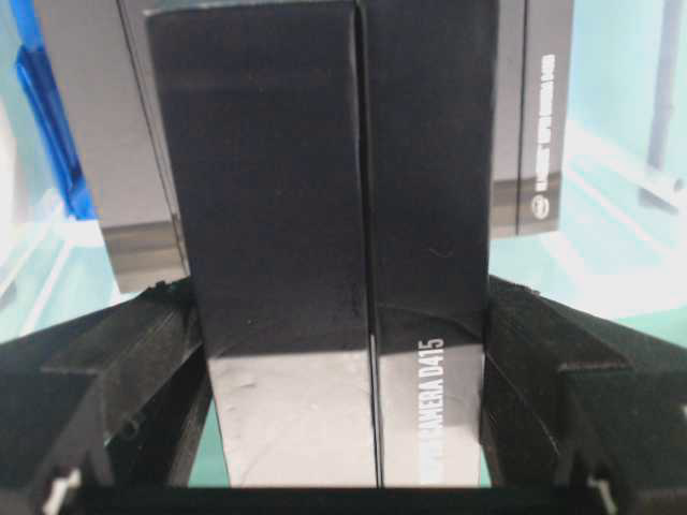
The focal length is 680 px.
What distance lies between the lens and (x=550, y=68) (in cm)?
28.7

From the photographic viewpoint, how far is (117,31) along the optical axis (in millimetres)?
262

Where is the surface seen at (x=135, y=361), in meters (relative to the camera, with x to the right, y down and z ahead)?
(-0.031, 0.017, 0.109)

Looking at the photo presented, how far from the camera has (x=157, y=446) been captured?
0.421 feet

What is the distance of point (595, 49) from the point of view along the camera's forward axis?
1.254 ft

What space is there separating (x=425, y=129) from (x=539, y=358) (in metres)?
0.041

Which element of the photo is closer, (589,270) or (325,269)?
(325,269)

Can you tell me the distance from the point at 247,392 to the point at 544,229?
0.226 m

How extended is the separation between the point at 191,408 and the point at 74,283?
260 mm

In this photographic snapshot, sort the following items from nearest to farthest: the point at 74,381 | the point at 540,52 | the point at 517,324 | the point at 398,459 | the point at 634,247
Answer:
1. the point at 74,381
2. the point at 517,324
3. the point at 398,459
4. the point at 540,52
5. the point at 634,247

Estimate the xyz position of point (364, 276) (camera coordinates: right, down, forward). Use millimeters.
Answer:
(6, 4, 123)

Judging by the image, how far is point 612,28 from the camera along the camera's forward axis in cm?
38.0

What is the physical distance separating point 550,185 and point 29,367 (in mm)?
262

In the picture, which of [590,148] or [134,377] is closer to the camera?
[134,377]

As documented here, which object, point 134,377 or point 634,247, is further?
point 634,247

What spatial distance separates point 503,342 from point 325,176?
0.142 ft

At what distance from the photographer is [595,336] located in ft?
0.348

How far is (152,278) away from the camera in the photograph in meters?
0.311

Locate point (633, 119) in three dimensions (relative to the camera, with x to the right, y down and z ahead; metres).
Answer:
(0.157, -0.070, 0.356)

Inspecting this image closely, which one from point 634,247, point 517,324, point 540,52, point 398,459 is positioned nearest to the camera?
point 517,324

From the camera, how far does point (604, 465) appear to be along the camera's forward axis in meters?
0.083

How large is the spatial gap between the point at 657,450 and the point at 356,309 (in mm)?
58

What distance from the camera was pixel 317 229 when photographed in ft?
0.390
